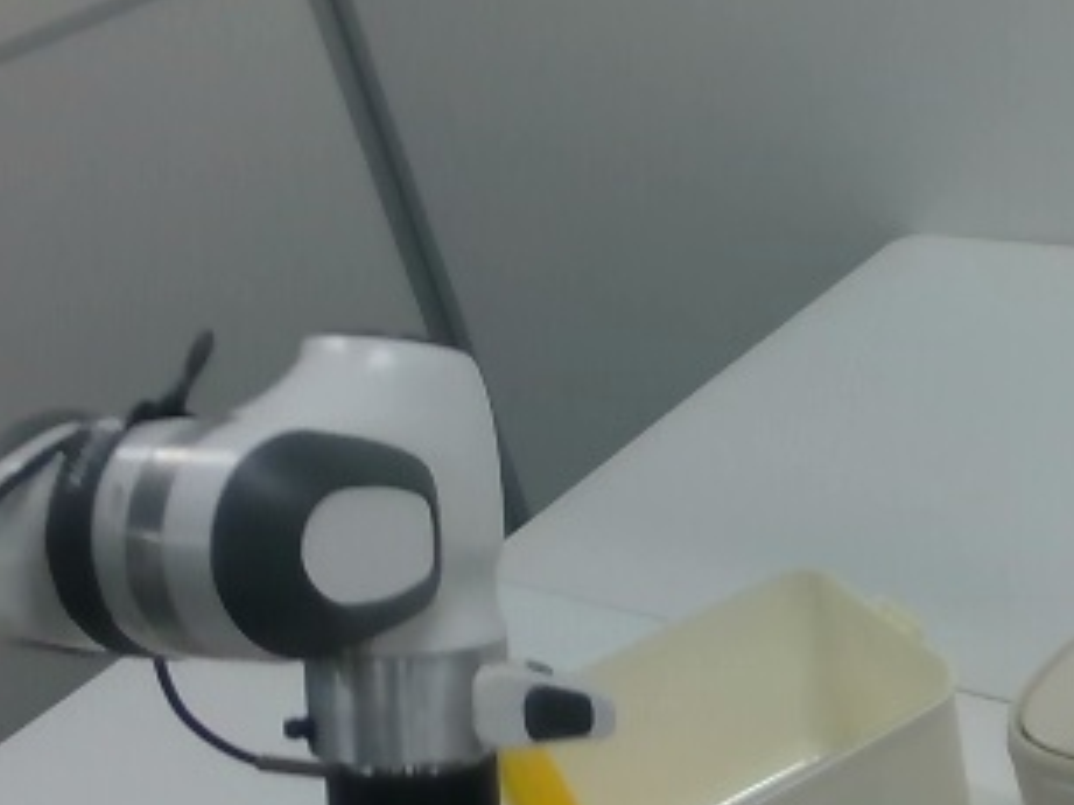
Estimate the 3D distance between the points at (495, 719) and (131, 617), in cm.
15.8
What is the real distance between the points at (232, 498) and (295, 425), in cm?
4.7
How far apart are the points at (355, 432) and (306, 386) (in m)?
0.030
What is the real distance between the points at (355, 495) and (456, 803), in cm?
15.9
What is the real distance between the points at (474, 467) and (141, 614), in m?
0.152
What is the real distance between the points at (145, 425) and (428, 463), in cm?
11.2
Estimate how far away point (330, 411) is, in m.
0.844
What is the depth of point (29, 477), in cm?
84.2
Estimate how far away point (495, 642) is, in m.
0.917
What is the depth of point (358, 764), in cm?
91.3
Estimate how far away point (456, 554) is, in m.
0.893
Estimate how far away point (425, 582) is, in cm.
85.7
